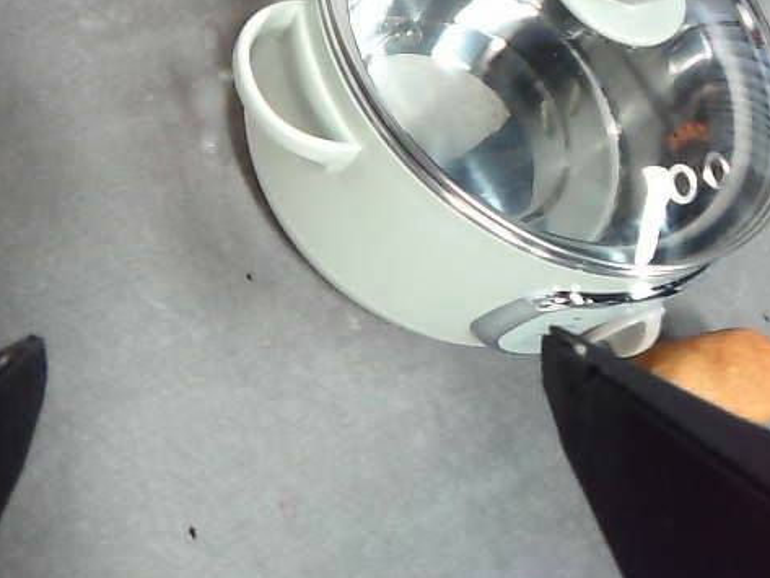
**Question:** Which way and how far, horizontally and vertically, to line the fingers up with the lid at [552, 41]?
**Answer:** 5.9 inches right; 0.4 inches up

**Question:** 20 inches forward along the gripper axis — would that still leave it short of the lid at [552, 41]?
**Answer:** no

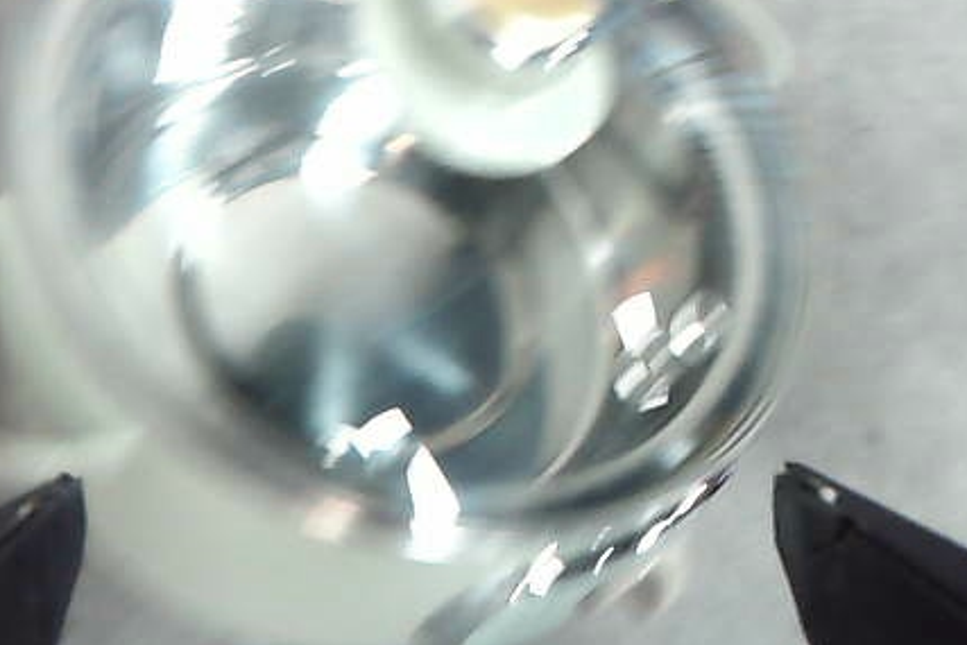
**Question:** 24 inches forward along the gripper axis — would that still leave it short of the lid at [492, 270]?
**Answer:** no

